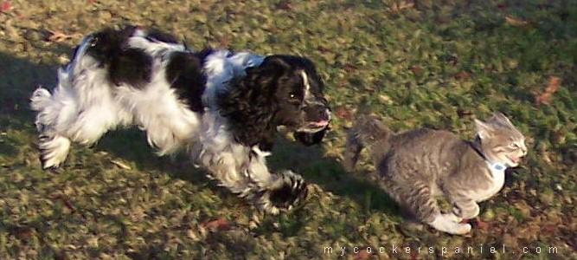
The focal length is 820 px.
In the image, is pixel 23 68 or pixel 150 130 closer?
pixel 150 130

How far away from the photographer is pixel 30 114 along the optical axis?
5723mm

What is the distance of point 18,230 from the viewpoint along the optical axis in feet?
14.7

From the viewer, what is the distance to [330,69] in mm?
6301

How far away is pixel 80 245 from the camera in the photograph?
14.3ft

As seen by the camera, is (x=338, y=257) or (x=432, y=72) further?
(x=432, y=72)

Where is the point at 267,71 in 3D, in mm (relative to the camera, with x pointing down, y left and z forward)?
(-295, 105, 4137)

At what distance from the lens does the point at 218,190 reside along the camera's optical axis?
484 cm

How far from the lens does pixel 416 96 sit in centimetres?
585

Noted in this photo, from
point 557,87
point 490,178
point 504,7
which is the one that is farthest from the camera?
point 504,7

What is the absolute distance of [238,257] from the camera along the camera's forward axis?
425cm

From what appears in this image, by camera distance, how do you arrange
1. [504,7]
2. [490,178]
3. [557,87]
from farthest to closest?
[504,7]
[557,87]
[490,178]

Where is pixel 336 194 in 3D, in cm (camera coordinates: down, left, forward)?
(37, -28, 475)

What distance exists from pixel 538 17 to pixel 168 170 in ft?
12.2

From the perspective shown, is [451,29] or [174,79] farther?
[451,29]

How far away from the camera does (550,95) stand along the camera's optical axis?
19.2 feet

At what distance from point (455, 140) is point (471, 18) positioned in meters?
3.25

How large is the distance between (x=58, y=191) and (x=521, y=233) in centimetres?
266

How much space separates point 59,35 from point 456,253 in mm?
4082

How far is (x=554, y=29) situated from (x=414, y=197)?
133 inches

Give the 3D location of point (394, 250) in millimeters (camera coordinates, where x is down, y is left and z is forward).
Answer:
(632, -553, 4285)

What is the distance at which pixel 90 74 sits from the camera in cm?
450

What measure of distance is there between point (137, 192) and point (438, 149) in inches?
71.4
